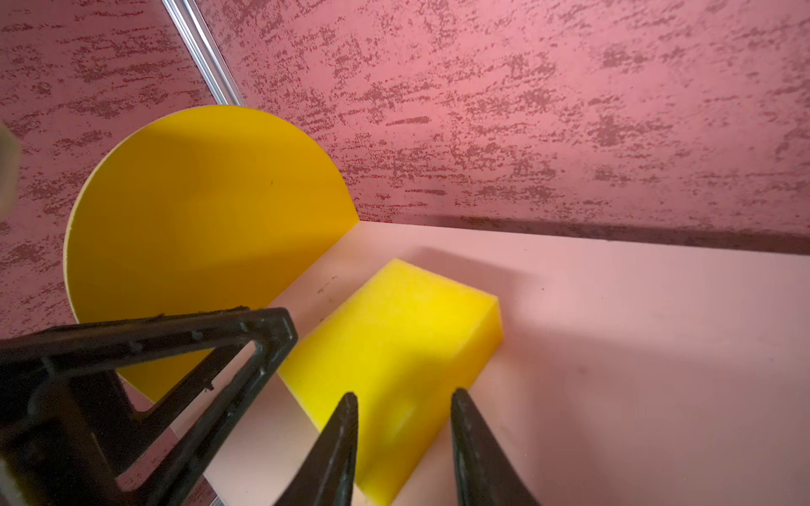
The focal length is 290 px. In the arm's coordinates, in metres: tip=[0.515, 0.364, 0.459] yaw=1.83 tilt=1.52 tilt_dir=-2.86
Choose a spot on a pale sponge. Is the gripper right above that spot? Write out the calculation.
Pale sponge: at (409, 341)
Going straight down, the gripper lands at: (401, 419)
Gap right in the image ≈ 0.004 m
Gap up in the image ≈ 0.028 m
Image right, in the arm's axes = (cos(yaw), sin(yaw)) = (cos(1.83), sin(1.83)) = (-0.256, 0.967)
Image up, in the arm's axes = (-sin(yaw), cos(yaw)) = (-0.967, -0.256)
Move = gap right × image right + gap up × image up = 0.004 × (-0.256, 0.967) + 0.028 × (-0.967, -0.256) = (-0.028, -0.003) m
Target = tip + move = (0.515, 0.364) + (-0.028, -0.003) = (0.487, 0.361) m
Distance to move = √((-0.028)² + (-0.003)²) = 0.028 m
Lined up (within 0.02 m)? 0.028 ≥ 0.02, so no
